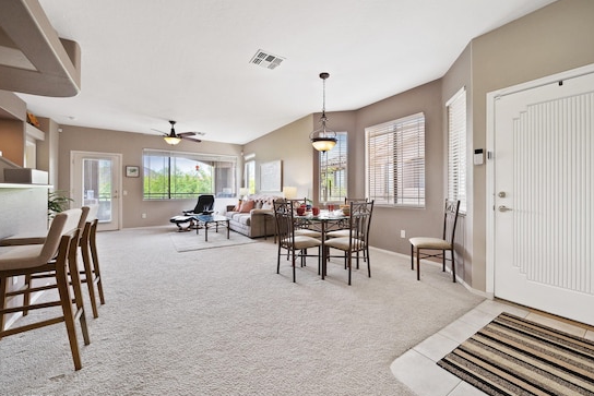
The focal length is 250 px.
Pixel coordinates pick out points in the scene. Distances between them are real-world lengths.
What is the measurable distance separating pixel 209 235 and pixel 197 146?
3.36 m

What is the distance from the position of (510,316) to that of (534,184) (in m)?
1.20

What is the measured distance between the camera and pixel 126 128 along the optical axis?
6.73 m

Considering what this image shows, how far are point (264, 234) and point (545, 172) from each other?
480 centimetres

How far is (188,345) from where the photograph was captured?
1.85 metres

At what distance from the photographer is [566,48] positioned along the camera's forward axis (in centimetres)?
195

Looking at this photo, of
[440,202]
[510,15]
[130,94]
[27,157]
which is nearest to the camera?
[510,15]

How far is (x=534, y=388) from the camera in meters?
1.36

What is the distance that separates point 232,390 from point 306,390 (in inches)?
16.1

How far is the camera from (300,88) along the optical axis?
3.96 metres

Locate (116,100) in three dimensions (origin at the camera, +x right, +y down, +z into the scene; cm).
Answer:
(-329, -179, 465)

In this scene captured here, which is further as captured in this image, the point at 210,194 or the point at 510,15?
the point at 210,194

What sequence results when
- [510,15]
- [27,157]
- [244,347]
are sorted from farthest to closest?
[27,157] → [510,15] → [244,347]

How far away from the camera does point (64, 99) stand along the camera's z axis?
181 inches

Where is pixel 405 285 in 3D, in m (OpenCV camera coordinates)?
(1.26, 1.00, 2.85)

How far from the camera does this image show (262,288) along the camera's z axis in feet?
9.36

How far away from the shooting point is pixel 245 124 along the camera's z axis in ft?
20.8

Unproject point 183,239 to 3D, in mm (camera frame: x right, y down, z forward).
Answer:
(-2482, 900, 5672)

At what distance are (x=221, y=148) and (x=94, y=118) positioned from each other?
11.1 ft

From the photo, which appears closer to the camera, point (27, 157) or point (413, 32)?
point (413, 32)

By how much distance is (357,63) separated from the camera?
3118 mm

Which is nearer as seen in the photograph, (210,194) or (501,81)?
(501,81)

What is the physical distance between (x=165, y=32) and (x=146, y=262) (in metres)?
3.17
